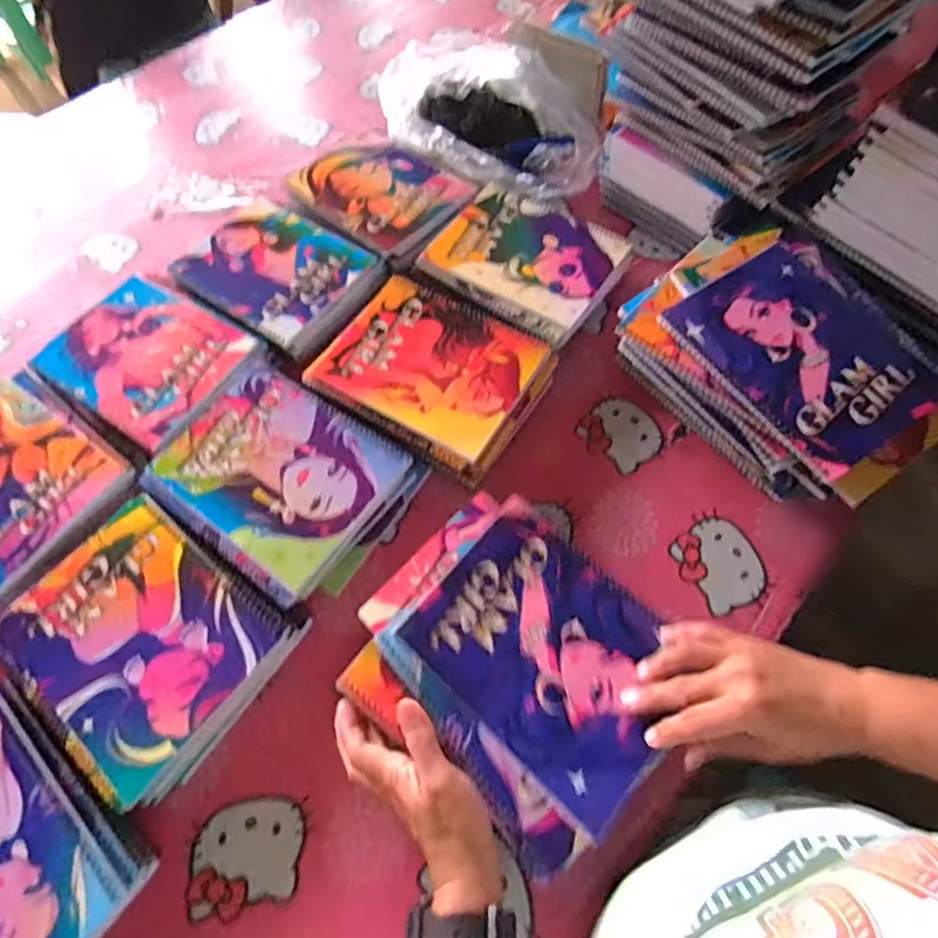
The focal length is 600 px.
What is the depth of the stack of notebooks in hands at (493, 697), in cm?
46.9
